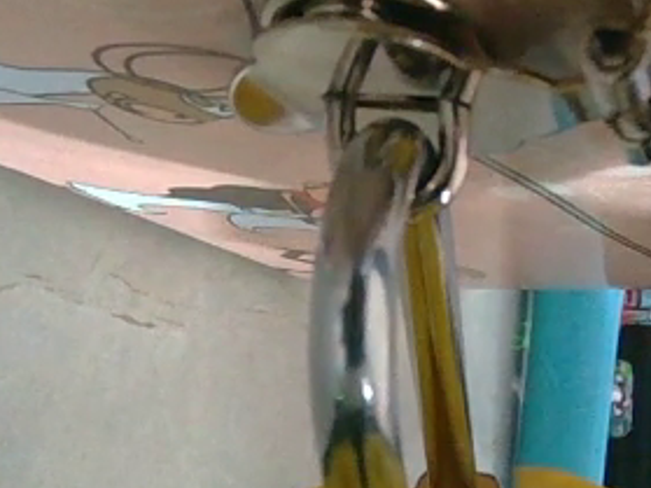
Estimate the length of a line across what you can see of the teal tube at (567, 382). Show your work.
Physical span ≈ 3.4 cm
Opposite edges: (523, 378), (611, 386)
Apparent span = √((611 − 523)² + (386 − 378)²) = 88 px
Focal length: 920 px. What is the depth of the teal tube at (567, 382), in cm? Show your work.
Distance from the camera = focal length × physical span / apparent span = 920 × 3.4 / 88 = 35.5 cm
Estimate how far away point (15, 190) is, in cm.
11.0
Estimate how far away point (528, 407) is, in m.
0.35
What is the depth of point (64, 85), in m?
0.07
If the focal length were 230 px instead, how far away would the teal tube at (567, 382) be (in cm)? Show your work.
Distance from the camera = focal length × physical span / apparent span = 230 × 3.4 / 88 = 8.9 cm
